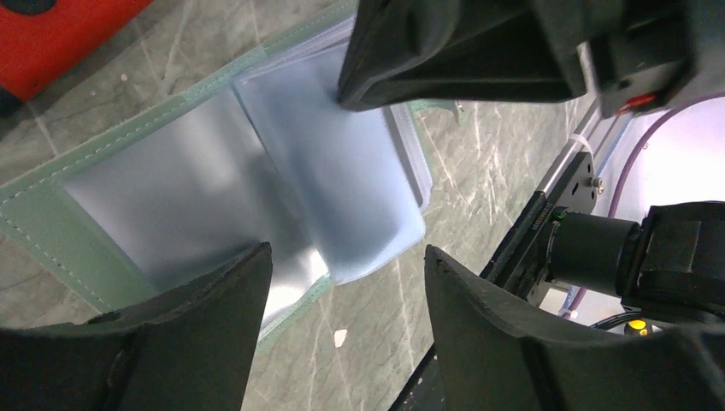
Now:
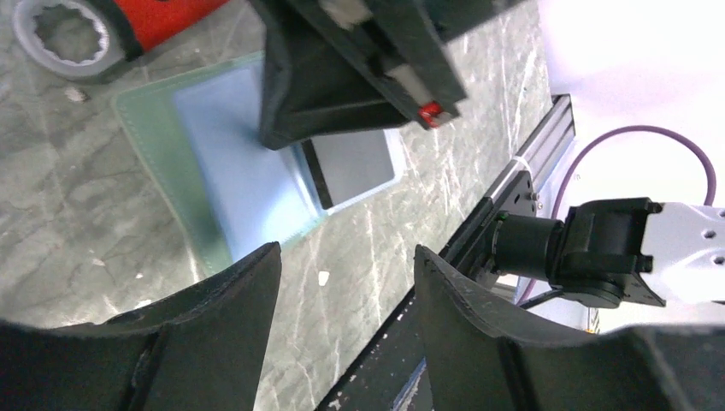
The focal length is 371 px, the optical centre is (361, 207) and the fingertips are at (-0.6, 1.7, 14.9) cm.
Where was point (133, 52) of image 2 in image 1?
[4, 107]
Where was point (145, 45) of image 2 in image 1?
[22, 92]
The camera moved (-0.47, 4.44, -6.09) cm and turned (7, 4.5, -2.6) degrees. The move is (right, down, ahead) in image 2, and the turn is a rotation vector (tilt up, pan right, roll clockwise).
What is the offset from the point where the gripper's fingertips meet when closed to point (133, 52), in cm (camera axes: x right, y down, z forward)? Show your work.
In image 1: (4, 107)
Lens distortion: small
Corrected for the turn = (4, 107) rotated by (-7, -4.5, 2.6) degrees = (-41, 131)
Shift in x = -41 - 133 = -174 px
Pixels from centre = -41 - 361 = -402 px
Depth = (focal length * move right - pixels from centre * move ahead) / shift = (371 * (-0.47) - (-402) * (-6.09)) / (-174) = (-174.37 - 2448.18) / (-174) = -2622.55 / (-174) = 15.1 cm
Right of the camera: about -9.4 cm
Down from the camera: about -6.4 cm
Offset = (right, down, depth) - fingertips = (-9.4, -6.4, 15.1) - (-0.6, 1.7, 14.9) = (-8.8, -8.1, 0.2) cm
Between the fingers? no
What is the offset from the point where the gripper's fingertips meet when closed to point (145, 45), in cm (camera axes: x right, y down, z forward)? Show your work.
In image 1: (22, 92)
Lens distortion: small
Corrected for the turn = (22, 92) rotated by (-7, -4.5, 2.6) degrees = (-18, 117)
Shift in x = -18 - 145 = -163 px
Pixels from centre = -18 - 361 = -379 px
Depth = (focal length * move right - pixels from centre * move ahead) / shift = (371 * (-0.47) - (-379) * (-6.09)) / (-163) = (-174.37 - 2308.11) / (-163) = -2482.48 / (-163) = 15.2 cm
Right of the camera: about -9.0 cm
Down from the camera: about -6.7 cm
Offset = (right, down, depth) - fingertips = (-9.0, -6.7, 15.2) - (-0.6, 1.7, 14.9) = (-8.4, -8.4, 0.3) cm
Between the fingers? no
